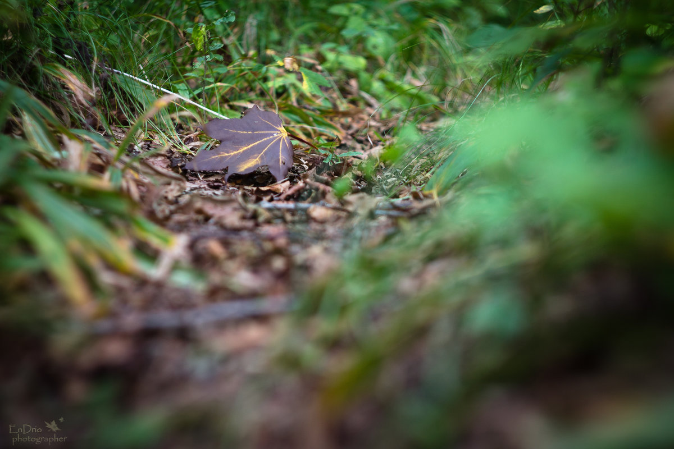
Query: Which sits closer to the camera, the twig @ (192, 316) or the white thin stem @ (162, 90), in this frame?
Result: Should be the twig.
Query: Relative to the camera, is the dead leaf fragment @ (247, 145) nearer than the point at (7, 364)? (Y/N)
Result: N
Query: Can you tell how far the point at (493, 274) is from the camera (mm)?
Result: About 255 millimeters.
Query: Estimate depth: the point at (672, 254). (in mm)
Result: I'd say 218 millimeters.
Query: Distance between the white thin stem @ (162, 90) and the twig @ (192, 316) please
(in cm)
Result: Around 36.6 centimeters.
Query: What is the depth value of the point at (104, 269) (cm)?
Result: The depth is 27.4 centimeters.
